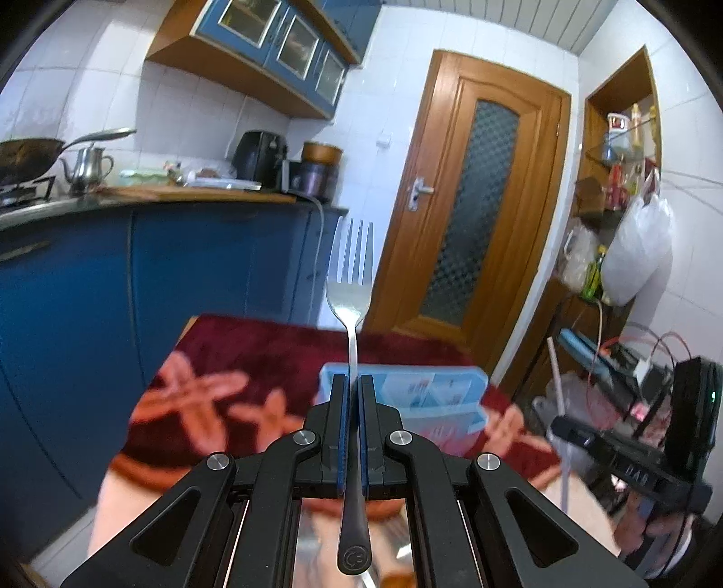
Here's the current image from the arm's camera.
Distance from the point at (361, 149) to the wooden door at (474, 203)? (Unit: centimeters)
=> about 69.5 centimeters
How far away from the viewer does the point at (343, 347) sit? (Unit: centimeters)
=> about 49.3 centimeters
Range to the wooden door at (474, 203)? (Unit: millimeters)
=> about 1274 millimeters
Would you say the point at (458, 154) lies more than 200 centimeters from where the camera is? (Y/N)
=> N
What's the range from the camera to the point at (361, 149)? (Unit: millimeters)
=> about 1398 millimeters
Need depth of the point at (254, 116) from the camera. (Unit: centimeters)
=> about 115.3 centimeters
